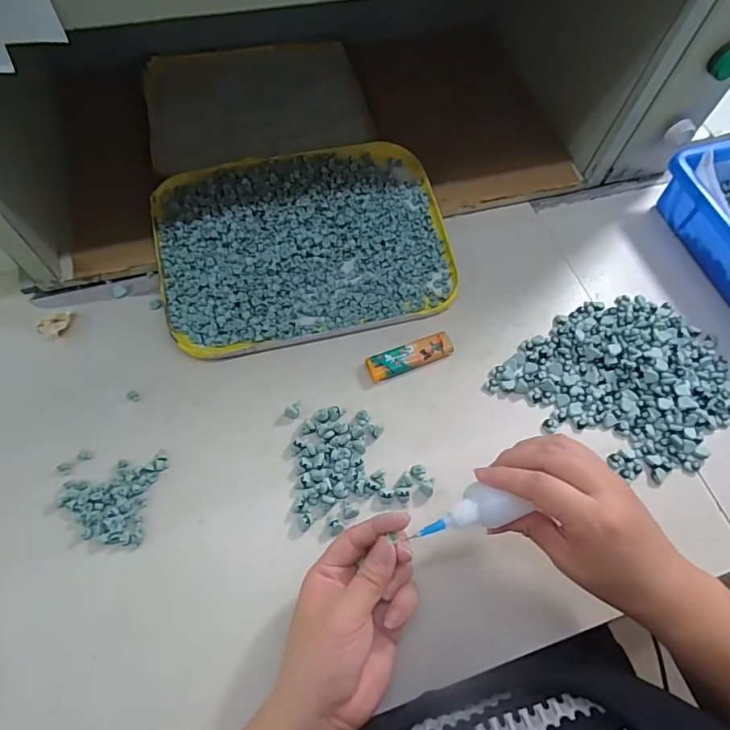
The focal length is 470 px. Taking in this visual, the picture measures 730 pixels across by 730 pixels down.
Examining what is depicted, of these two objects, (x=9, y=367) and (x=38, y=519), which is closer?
(x=38, y=519)

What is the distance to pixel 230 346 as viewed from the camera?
41.9 centimetres

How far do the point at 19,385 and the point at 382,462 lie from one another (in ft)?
1.07

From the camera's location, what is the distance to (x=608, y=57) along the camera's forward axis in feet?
1.55

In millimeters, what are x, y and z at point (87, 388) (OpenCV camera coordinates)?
(-241, 21, 411)

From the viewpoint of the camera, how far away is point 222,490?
37.5 centimetres

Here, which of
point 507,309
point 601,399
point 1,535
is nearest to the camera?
point 1,535

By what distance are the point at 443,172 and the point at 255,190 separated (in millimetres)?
395

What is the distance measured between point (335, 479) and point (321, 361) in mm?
107

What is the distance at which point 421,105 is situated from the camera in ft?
2.33

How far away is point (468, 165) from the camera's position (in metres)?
0.75

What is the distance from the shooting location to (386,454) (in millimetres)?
390

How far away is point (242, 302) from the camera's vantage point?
0.43 metres

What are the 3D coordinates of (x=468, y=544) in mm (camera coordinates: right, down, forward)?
(78, 136, 359)

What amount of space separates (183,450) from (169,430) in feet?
0.07

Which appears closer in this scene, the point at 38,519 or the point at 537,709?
the point at 537,709

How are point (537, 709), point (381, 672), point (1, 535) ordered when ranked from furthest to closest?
point (1, 535) > point (381, 672) > point (537, 709)

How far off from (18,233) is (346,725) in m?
0.43

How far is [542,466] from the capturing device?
0.962ft

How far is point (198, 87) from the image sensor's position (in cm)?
54.4

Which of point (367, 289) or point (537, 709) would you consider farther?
point (367, 289)

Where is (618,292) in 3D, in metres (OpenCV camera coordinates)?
(0.255, -0.073, 0.478)

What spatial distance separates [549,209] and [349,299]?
26.1 centimetres
